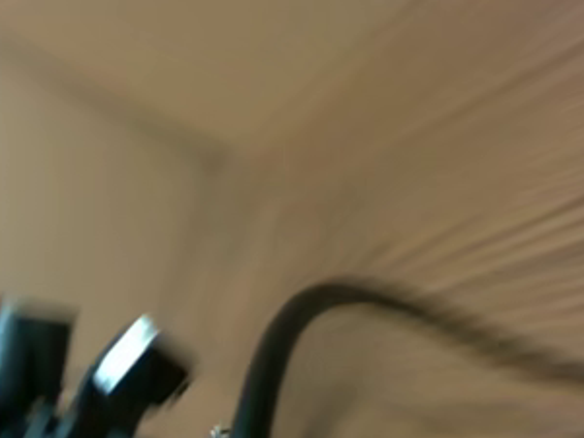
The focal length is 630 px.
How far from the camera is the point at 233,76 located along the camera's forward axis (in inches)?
34.05

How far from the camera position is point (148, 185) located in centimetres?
106.5

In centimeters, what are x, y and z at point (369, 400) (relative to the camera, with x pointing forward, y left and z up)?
(38.4, -4.7, -11.1)

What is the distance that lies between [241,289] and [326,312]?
230mm

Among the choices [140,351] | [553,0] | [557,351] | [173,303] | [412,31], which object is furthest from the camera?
[173,303]

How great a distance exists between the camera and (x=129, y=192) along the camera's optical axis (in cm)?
104.9

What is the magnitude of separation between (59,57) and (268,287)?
0.616 m

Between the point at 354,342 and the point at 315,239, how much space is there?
15.7cm

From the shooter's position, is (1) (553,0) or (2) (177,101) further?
(2) (177,101)

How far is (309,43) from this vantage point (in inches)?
28.80

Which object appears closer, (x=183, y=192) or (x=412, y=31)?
(x=412, y=31)

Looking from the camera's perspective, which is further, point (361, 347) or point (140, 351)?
point (361, 347)

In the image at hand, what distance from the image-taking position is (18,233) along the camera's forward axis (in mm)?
964

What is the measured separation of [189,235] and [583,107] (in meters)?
0.822

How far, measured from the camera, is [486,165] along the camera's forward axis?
0.381 m

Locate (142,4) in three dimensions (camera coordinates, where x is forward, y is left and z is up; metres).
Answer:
(0.782, 0.187, 0.266)

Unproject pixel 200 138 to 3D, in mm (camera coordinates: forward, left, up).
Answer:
(1099, 161, 140)

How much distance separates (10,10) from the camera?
916 mm

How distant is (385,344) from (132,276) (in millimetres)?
710

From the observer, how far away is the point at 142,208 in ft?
3.458

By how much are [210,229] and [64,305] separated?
10.41 inches

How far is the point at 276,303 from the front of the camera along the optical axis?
0.589 meters

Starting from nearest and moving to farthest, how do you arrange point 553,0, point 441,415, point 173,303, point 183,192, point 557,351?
point 557,351 < point 441,415 < point 553,0 < point 173,303 < point 183,192
